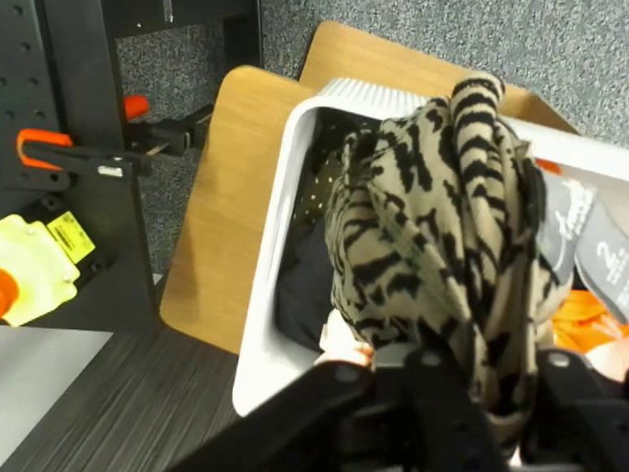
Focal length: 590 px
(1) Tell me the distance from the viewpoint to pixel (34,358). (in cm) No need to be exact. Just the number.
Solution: 111
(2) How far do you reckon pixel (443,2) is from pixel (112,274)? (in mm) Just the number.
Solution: 867
